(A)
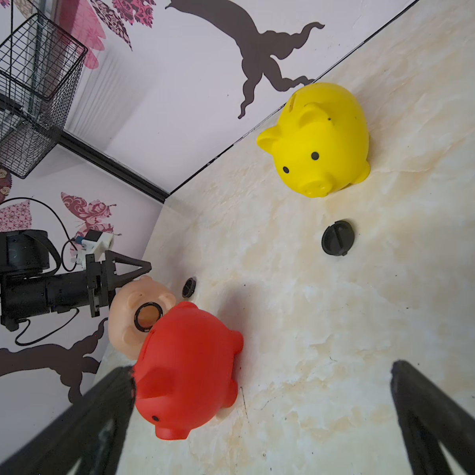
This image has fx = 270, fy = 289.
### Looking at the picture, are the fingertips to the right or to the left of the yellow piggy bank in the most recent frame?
Left

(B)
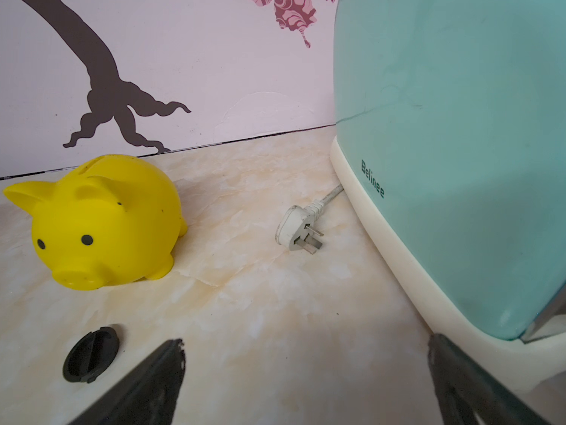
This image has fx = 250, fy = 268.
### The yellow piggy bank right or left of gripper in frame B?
Left

